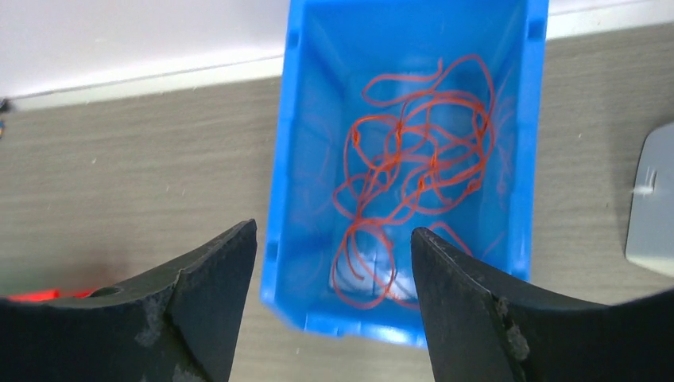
What's the depth to the blue bin at (278,199), in millimetres? Leave out the unit.
=> 212
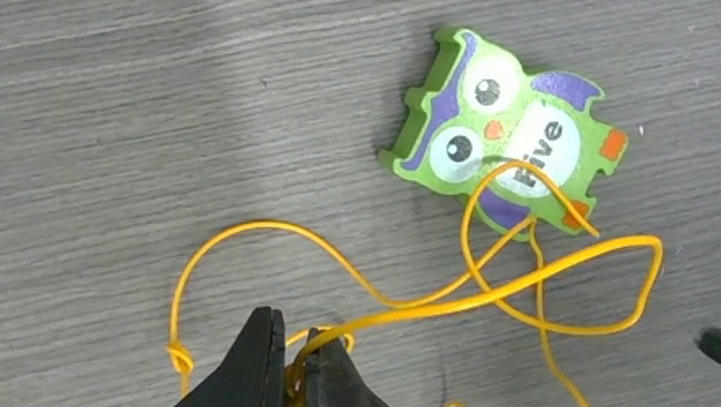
What's the depth to the spot at (715,404), in millimetres? Leave out the unit.
=> 288
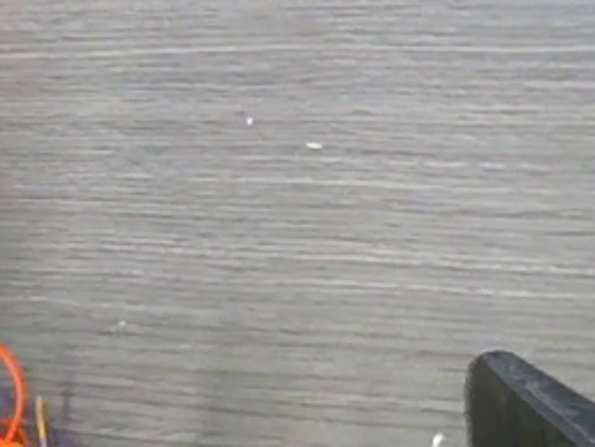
What's the depth to the spot at (147,147), in millimetres? Leave out the unit.
=> 302
